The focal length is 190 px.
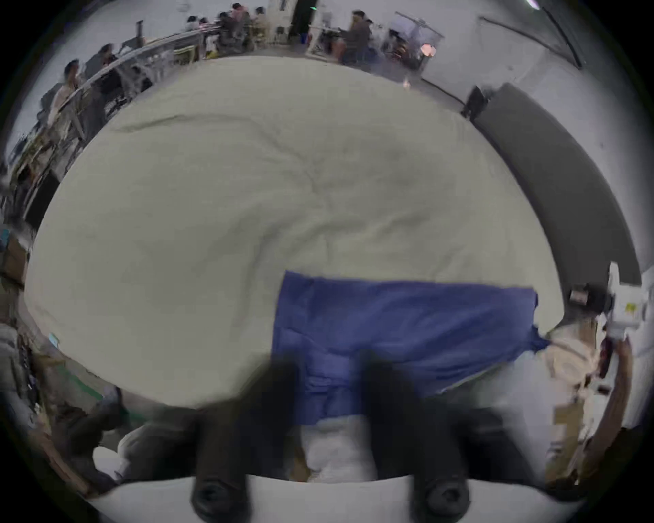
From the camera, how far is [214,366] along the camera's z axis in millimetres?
167

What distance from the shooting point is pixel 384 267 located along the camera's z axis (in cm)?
25.9

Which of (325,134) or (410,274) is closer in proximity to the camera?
(410,274)

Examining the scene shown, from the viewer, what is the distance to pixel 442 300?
0.254 metres

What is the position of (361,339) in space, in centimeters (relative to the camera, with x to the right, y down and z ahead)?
(4.0, 9.1, 21.2)

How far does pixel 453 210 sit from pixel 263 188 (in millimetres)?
385

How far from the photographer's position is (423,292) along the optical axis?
9.99 inches

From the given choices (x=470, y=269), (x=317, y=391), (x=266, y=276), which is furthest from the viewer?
(x=470, y=269)

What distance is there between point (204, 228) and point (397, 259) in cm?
27.1

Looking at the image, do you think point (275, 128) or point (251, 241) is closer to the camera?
point (251, 241)

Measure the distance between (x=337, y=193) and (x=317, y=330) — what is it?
0.205 m

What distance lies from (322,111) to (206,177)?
13.54 inches

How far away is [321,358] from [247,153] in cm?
33.9

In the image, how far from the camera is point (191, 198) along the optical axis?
232 mm

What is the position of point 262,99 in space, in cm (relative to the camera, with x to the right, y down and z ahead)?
(-17.2, -43.1, 37.7)

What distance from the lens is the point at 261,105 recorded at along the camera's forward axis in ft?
1.192

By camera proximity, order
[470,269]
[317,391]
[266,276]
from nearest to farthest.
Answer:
[317,391]
[266,276]
[470,269]

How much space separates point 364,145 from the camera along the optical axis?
36.9cm

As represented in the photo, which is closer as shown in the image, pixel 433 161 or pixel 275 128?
pixel 275 128

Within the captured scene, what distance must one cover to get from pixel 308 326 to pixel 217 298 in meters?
0.109

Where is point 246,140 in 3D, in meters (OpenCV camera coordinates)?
(-0.153, -0.230, 0.300)

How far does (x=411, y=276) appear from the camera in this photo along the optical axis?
0.863 ft

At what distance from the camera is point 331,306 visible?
21.8cm
